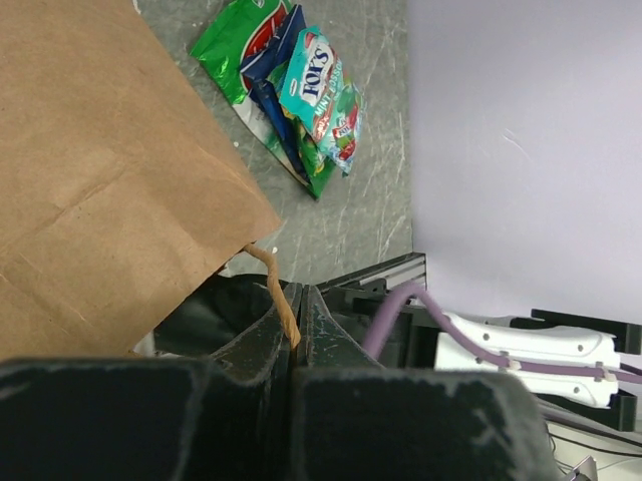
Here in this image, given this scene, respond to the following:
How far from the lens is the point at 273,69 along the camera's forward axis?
478mm

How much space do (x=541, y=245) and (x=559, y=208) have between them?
0.08 metres

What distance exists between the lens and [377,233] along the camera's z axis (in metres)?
0.79

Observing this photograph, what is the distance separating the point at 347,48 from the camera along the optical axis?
68.5cm

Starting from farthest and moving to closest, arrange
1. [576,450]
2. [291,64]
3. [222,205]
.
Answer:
[576,450], [291,64], [222,205]

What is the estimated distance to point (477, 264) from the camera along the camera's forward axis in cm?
86.9

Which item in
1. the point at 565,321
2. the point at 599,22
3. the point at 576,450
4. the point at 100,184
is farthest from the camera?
the point at 576,450

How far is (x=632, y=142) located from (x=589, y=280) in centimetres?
25.3

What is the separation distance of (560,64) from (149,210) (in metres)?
0.82

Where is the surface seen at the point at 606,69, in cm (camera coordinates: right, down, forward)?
(49.4, -30.0, 67.0)

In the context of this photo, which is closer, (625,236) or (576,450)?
(625,236)

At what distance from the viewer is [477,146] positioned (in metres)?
0.83

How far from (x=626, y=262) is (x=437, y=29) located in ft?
1.96

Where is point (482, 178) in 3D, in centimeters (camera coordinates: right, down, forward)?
(34.5, -13.7, 83.4)

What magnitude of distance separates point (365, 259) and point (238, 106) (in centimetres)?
38.5

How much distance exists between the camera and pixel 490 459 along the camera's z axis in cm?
3.2

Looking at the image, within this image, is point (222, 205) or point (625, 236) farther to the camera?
point (625, 236)

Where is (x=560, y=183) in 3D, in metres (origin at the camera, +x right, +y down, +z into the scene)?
(0.458, -0.113, 0.741)

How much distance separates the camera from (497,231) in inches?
32.77

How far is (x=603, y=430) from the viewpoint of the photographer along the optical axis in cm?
73.2

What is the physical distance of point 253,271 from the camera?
547 mm

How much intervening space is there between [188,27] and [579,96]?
669mm
